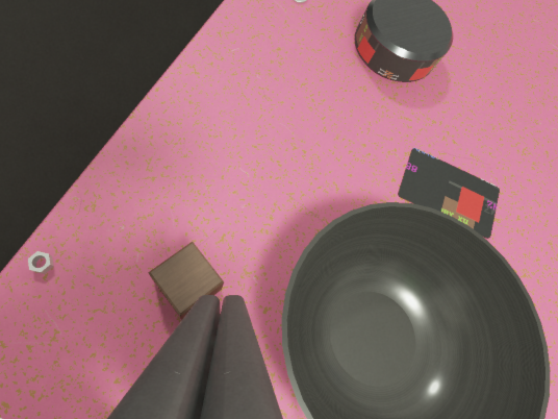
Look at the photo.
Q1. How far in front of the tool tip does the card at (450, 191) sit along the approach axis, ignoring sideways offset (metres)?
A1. 0.213m.

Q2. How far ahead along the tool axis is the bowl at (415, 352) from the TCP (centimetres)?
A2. 12.4cm.

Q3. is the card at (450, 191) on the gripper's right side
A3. Yes.

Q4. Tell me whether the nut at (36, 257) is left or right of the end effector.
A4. Left.

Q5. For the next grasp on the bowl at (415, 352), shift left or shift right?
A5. Right.

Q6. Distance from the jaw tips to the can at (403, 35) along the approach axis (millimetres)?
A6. 260mm.

